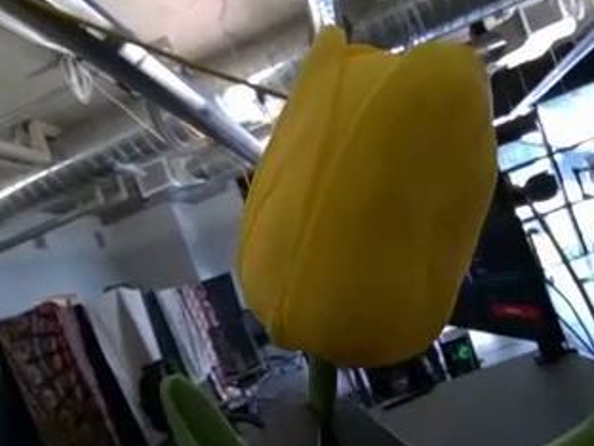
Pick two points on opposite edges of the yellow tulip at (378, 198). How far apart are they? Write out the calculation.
Actual span ≈ 3.4 cm
Endpoints: (261, 161), (479, 230)
Span in the image = √((479 - 261)² + (230 - 161)²) = 229 px
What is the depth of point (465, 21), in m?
4.25
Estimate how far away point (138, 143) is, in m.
4.68
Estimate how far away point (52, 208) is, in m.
5.20
